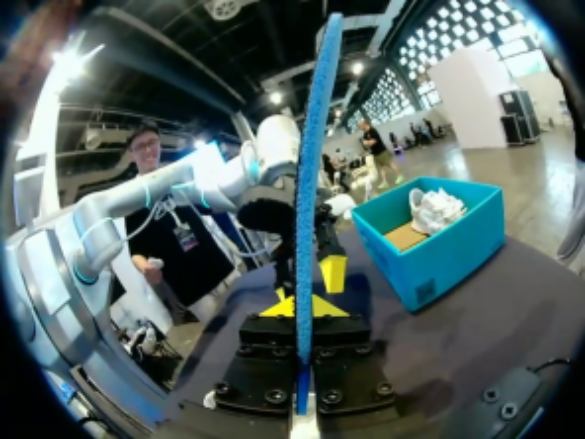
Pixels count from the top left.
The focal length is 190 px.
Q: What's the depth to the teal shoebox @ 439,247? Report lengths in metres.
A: 0.26 m
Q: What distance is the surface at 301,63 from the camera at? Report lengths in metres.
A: 4.33 m
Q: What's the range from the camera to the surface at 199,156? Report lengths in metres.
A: 1.64 m
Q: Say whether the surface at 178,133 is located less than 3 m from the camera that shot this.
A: No
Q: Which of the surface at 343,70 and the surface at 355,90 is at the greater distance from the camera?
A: The surface at 355,90
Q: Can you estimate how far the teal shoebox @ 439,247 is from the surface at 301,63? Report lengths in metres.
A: 6.42 m
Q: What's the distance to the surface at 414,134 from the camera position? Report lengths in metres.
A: 5.91 m
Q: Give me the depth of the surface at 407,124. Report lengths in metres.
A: 5.97 m
